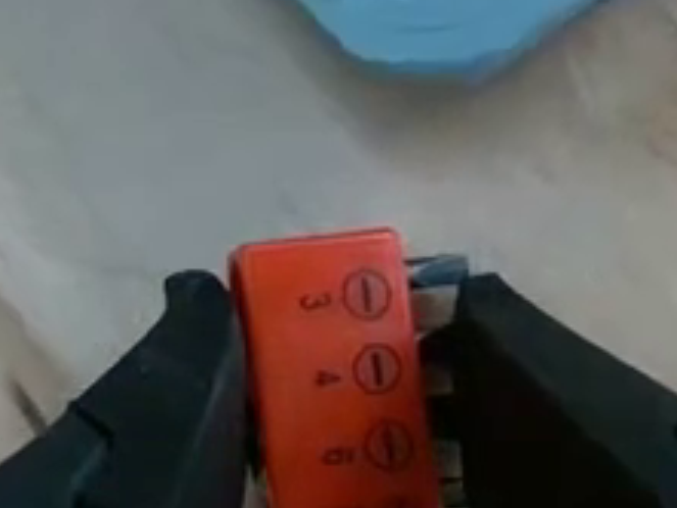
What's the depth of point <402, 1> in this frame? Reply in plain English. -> The range from the camera to point <402, 1> is 11.5 centimetres.
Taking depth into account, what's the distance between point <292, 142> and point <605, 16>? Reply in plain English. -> The distance separating point <292, 142> and point <605, 16> is roughly 3.9 centimetres.
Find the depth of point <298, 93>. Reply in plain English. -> Measured from the camera, point <298, 93> is 12.0 centimetres away.
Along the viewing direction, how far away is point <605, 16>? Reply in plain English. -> Point <605, 16> is at a depth of 11.6 centimetres.
